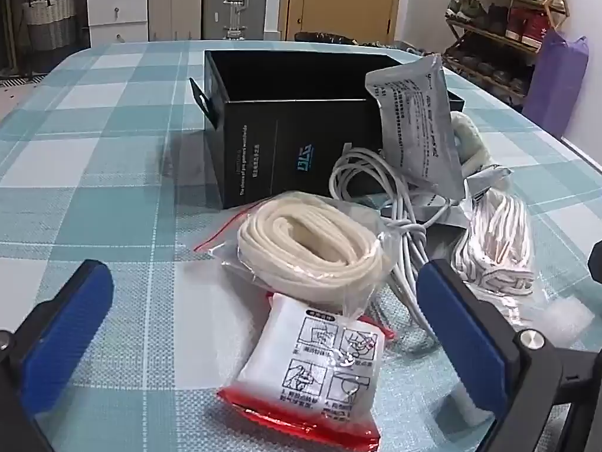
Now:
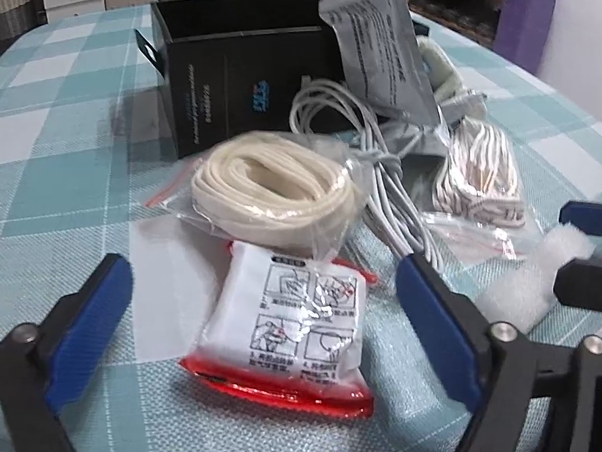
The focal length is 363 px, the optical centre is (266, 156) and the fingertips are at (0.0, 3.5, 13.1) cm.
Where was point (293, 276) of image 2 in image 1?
[323, 328]
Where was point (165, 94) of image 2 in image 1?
[214, 143]
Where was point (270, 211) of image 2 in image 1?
[309, 270]
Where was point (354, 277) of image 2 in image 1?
[375, 334]
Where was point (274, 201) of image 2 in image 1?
[312, 261]
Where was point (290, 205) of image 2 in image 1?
[327, 267]
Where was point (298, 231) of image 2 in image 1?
[332, 290]
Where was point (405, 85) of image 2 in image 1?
[437, 161]
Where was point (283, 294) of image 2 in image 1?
[313, 343]
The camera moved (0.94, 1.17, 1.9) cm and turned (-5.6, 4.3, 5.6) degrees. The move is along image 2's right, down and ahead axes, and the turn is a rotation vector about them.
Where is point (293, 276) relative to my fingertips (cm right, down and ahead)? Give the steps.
Same point in image 1: (323, 328)
Lens distortion: too large to triangulate
Depth ≈ 12.0 cm
Right of the camera = (x - centre x) * depth / focal length = (293 - 266) * 12.0 / 363 = 0.9 cm
Down from the camera = (y - centre y) * depth / focal length = (276 - 156) * 12.0 / 363 = 4.0 cm
Offset = (right, down, depth) - fingertips = (0.9, 4.0, 12.0) - (0.0, 3.5, 13.1) = (0.9, 0.5, -1.1) cm
If I closed now, would that point be between the fingertips? yes
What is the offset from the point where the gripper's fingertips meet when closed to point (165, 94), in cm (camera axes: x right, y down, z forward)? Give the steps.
Same point in image 1: (214, 143)
Lens distortion: too large to triangulate
Depth ≈ 22.6 cm
Right of the camera ≈ -6.5 cm
Down from the camera ≈ -4.0 cm
Offset = (right, down, depth) - fingertips = (-6.5, -4.0, 22.6) - (0.0, 3.5, 13.1) = (-6.5, -7.5, 9.5) cm
If I closed now, would that point be between the fingertips? no
